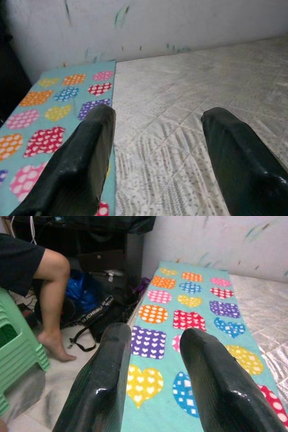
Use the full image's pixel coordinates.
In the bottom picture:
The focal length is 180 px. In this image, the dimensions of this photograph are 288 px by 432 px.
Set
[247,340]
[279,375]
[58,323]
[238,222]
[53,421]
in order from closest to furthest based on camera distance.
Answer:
[279,375], [247,340], [53,421], [58,323], [238,222]

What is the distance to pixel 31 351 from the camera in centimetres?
90.4

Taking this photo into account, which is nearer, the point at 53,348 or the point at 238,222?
the point at 53,348

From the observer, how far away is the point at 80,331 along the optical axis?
122.9cm

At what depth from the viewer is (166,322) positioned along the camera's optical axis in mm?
749

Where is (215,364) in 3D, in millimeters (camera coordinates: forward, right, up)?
(66, 25, -15)

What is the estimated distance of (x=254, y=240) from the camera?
1.197 meters

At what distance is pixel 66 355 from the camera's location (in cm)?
105.1

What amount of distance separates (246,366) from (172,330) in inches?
10.94

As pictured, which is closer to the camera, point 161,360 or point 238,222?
point 161,360

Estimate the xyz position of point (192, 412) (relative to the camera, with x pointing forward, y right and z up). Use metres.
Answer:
(0.446, 0.116, -0.224)

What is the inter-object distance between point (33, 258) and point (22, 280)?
0.109 m

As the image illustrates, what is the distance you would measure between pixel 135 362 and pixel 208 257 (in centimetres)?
106.8

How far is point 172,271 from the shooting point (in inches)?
47.76

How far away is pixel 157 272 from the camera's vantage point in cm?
117.4

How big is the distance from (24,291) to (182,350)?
0.912 meters

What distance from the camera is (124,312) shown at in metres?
1.119

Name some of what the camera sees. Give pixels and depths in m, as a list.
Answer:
- cloth [189,305]: 0.877 m
